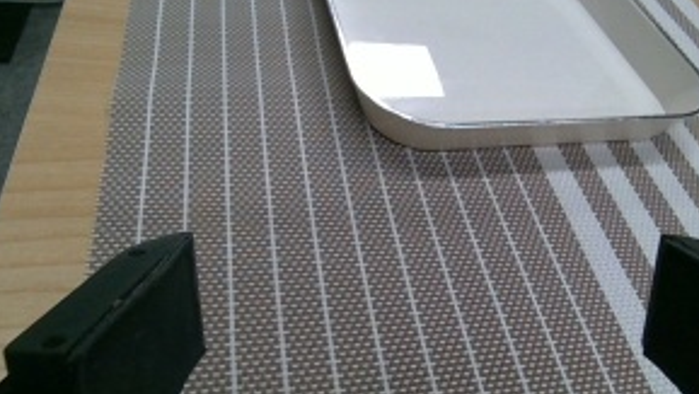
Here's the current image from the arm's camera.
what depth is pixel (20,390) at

2.4 inches.

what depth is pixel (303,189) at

6.8 inches.

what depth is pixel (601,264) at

6.6 inches.

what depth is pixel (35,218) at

6.1 inches.

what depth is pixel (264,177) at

6.9 inches.

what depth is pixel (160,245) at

3.6 inches.

